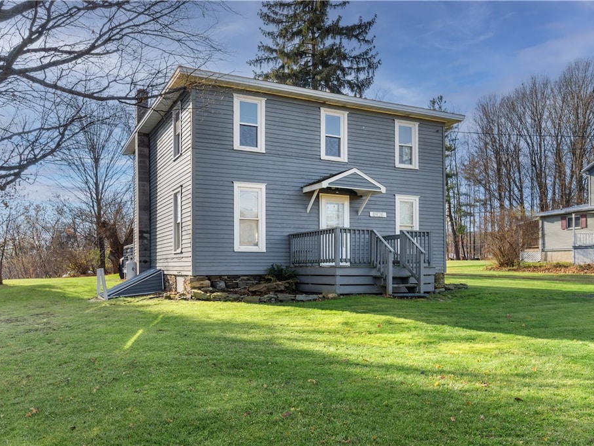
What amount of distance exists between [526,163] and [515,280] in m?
26.3

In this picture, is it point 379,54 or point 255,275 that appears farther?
point 379,54

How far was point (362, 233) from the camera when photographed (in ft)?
40.2

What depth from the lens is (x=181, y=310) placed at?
9471mm

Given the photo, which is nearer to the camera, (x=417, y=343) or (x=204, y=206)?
(x=417, y=343)

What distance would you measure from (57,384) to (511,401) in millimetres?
4534

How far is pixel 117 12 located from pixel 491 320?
8.14 m

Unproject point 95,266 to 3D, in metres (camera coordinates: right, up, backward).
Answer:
(-12.63, -2.72, -27.19)

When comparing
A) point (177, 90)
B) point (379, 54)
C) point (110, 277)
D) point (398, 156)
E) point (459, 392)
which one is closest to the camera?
point (459, 392)

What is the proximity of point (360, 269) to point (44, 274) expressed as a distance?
25.1 metres

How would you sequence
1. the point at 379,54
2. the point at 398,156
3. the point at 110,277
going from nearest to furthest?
the point at 398,156
the point at 110,277
the point at 379,54

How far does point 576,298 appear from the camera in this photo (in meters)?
12.2

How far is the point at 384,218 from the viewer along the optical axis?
48.4 ft

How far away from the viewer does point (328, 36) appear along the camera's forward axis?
26.8 m

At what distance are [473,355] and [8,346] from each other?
21.4 feet

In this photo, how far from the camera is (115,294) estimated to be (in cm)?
1327

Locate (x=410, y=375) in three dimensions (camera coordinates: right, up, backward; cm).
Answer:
(122, -165, -482)

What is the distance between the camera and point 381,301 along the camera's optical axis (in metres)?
10.5

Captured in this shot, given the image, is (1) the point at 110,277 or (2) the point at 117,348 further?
(1) the point at 110,277

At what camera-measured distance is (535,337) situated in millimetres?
6975

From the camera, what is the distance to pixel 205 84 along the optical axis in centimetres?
728

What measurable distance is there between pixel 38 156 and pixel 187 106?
7388 mm

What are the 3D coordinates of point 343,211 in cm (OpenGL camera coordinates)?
(149, 37, -1423)
